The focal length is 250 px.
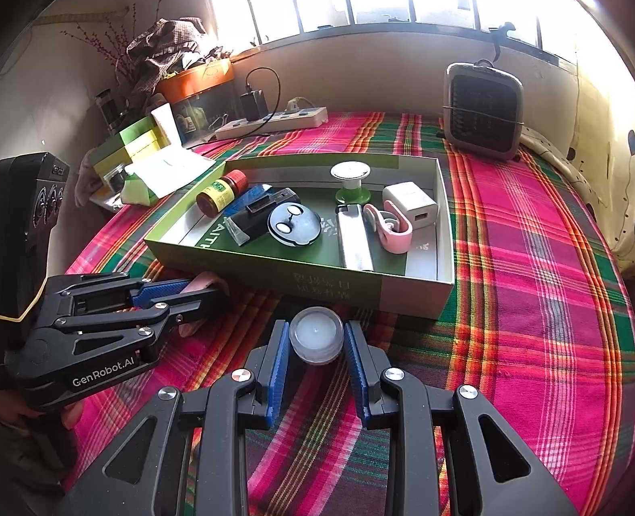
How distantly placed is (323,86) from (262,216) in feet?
1.66

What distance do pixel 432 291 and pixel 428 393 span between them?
0.06 metres

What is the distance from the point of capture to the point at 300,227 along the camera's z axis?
190mm

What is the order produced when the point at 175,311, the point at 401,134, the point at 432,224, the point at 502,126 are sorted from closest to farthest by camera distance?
1. the point at 175,311
2. the point at 432,224
3. the point at 502,126
4. the point at 401,134

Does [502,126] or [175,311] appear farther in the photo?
[502,126]

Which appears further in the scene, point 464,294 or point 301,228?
point 301,228

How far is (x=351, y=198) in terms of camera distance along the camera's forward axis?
220mm

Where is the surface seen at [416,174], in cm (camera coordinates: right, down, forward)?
(9.6, -8.1, 21.7)

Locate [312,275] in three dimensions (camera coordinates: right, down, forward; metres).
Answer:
(-0.003, 0.010, 0.138)

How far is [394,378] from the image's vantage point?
75 mm

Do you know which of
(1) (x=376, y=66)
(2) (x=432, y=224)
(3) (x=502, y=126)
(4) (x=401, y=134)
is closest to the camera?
(2) (x=432, y=224)

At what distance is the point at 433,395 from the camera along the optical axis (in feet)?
0.23

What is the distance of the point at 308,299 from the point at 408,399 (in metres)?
0.10

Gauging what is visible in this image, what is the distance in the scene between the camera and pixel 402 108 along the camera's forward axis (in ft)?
1.51

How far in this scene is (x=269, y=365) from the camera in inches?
3.34

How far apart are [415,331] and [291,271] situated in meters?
0.08

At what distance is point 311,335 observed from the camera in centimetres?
11.7

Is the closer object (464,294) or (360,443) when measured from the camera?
(360,443)

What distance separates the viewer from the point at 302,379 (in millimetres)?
125

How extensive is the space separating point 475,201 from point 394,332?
0.547 feet

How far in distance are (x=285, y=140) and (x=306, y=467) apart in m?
0.44

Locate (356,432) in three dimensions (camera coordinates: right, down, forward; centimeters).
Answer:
(2.0, 8.6, 10.0)

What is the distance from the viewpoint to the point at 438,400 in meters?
0.07
